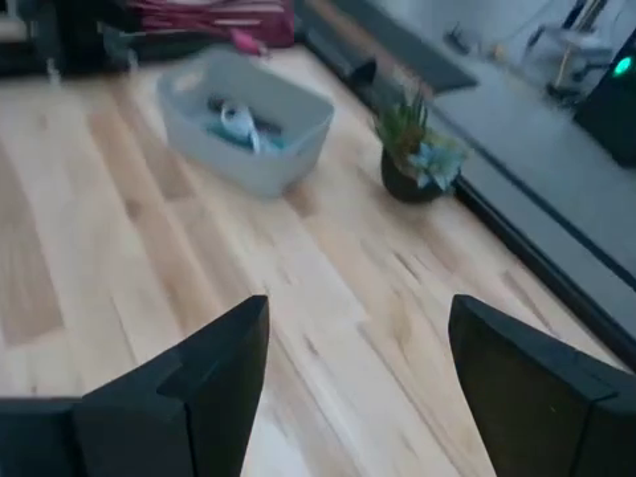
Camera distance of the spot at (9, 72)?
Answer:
Approximately 58.1 centimeters.
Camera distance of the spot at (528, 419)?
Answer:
Approximately 7.2 centimeters.
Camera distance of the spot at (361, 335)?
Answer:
Approximately 43.1 centimeters.
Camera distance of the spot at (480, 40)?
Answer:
Approximately 303.7 centimeters.
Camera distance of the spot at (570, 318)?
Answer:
Approximately 49.2 centimeters.
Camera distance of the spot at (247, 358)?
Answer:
Approximately 8.4 centimeters.
